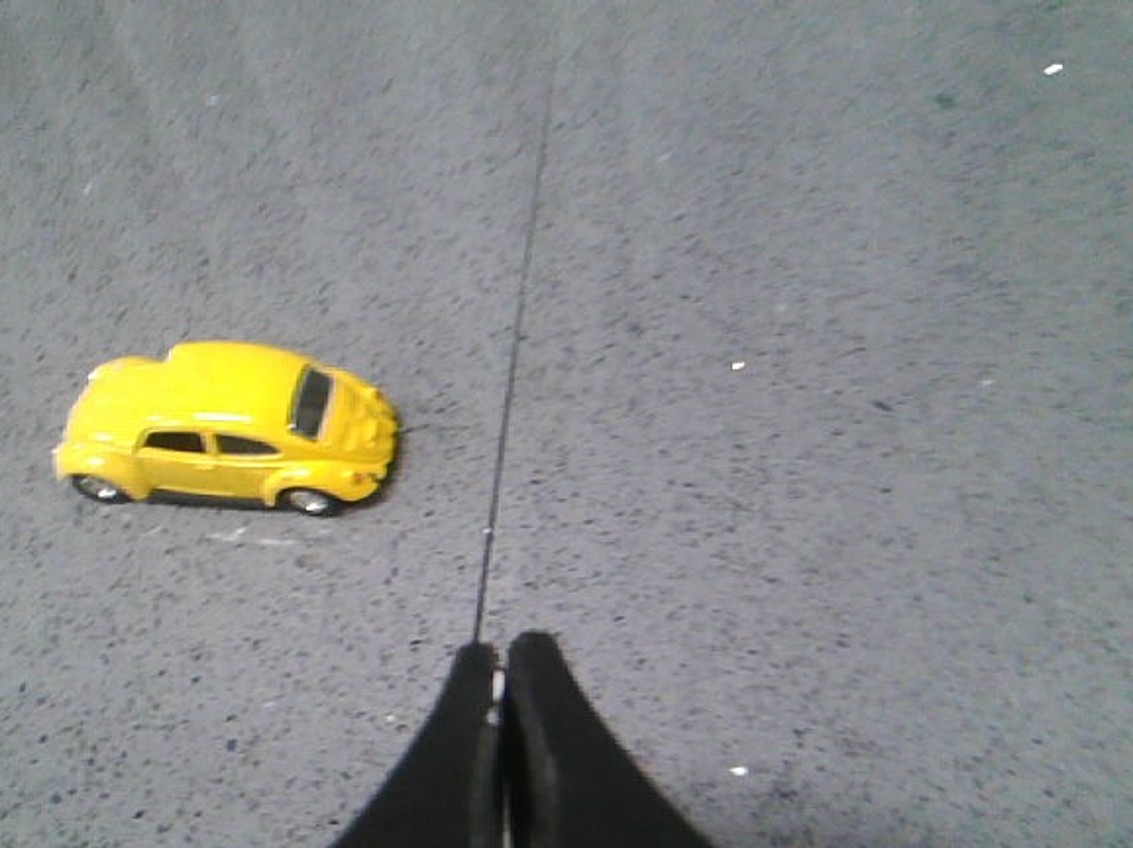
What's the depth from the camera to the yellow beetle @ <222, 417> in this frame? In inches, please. Depth: 11.4 inches.
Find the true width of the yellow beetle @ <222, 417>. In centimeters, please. I'd estimate 4.8 centimeters.
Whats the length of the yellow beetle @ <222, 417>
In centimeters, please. Around 10.3 centimeters long.
